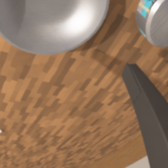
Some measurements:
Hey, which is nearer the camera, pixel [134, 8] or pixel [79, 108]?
pixel [134, 8]
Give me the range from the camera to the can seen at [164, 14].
19.0 centimetres
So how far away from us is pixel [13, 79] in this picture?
25.6 centimetres
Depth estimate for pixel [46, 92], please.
29.4 centimetres
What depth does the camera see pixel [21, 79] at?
25.8 centimetres
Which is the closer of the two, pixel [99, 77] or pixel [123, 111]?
pixel [99, 77]
